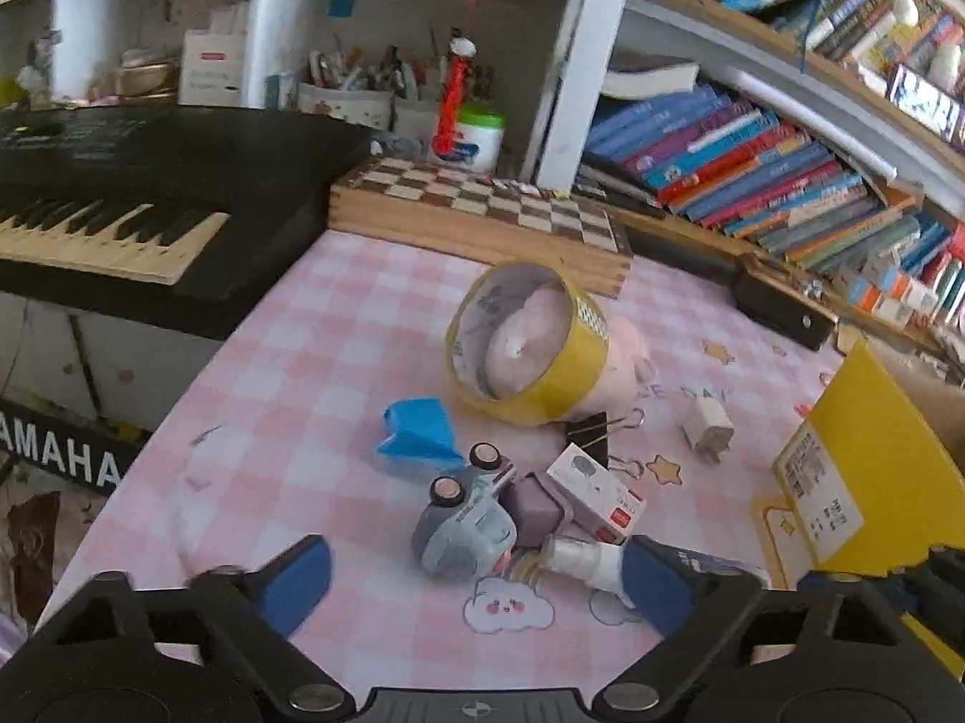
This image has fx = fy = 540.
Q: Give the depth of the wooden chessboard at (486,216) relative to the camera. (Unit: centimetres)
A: 44.8
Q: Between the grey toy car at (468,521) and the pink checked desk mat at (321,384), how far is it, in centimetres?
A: 14.5
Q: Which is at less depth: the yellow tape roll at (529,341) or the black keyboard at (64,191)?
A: yellow tape roll
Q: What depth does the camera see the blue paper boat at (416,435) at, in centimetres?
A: 26.1
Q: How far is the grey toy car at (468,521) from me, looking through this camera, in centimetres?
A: 21.1
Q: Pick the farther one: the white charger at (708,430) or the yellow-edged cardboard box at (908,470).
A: white charger
